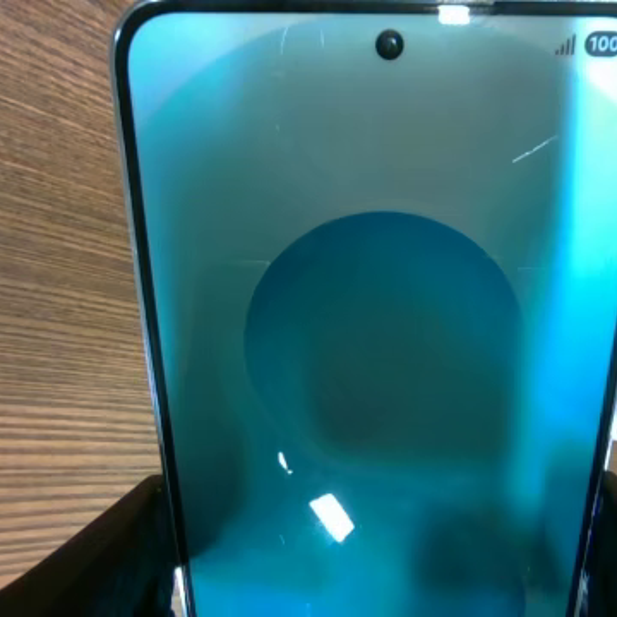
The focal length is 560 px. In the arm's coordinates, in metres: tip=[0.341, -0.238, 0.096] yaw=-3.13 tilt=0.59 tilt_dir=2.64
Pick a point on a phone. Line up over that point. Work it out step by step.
Phone: at (389, 155)
Spot straight below the gripper: (376, 506)
Gap right in the image ~ 0.011 m
Gap up in the image ~ 0.056 m
Image right, in the arm's axes = (cos(yaw), sin(yaw)) = (cos(-3.13), sin(-3.13)) = (-1.000, -0.012)
Image up, in the arm's axes = (-sin(yaw), cos(yaw)) = (0.012, -1.000)
Move = gap right * image right + gap up * image up = 0.011 * (-1.000, -0.012) + 0.056 * (0.012, -1.000) = (-0.010, -0.056) m
Target = tip + move = (0.341, -0.238) + (-0.010, -0.056) = (0.331, -0.294) m
Length of the move = sqrt((-0.010)**2 + (-0.056)**2) = 0.057 m
Lined up before the move (within 0.02 m)? 0.057 >= 0.02, so no
